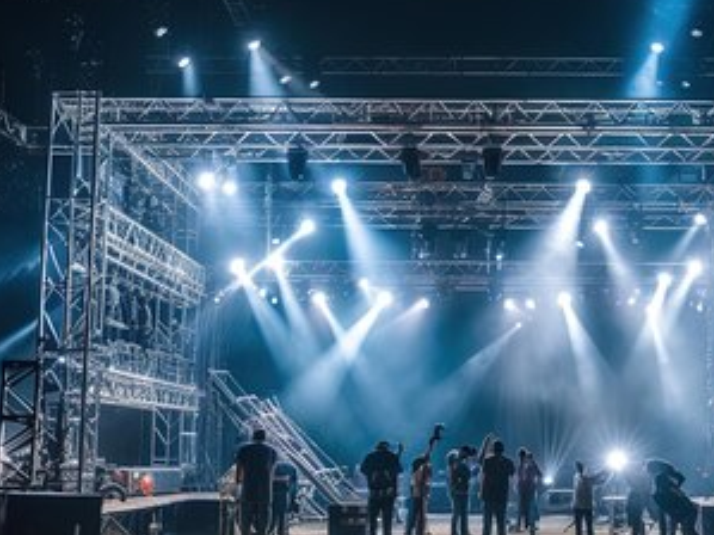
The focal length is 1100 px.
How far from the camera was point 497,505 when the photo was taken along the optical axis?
16080 mm

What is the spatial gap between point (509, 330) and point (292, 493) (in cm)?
1361

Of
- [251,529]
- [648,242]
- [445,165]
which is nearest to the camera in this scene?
[251,529]

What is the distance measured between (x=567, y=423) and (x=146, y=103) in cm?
1701

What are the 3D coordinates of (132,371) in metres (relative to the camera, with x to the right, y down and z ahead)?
(-4.49, 2.09, 22.79)

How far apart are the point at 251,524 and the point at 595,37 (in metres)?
11.4

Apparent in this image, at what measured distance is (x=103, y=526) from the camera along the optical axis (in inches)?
622

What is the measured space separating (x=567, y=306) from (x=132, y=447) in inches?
514

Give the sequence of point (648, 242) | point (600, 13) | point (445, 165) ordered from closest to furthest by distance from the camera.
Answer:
point (600, 13) → point (445, 165) → point (648, 242)

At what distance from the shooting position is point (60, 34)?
1954 cm

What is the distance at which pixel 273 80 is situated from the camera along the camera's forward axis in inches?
912

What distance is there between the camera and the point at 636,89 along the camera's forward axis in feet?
71.1

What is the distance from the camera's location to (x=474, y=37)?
21556 millimetres

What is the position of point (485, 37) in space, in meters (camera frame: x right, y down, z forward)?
(2.54, -4.54, 21.52)

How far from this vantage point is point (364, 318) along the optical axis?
107 feet

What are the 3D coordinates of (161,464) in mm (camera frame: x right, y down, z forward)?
(-4676, 4745, 27153)

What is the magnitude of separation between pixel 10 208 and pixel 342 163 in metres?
7.08

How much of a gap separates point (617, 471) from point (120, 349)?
1083 cm

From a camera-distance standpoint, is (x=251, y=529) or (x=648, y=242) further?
(x=648, y=242)

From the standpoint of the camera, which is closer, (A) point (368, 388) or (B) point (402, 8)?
(B) point (402, 8)

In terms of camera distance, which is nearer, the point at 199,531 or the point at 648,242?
the point at 199,531

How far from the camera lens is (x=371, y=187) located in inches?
1023

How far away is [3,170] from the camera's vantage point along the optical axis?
22034mm
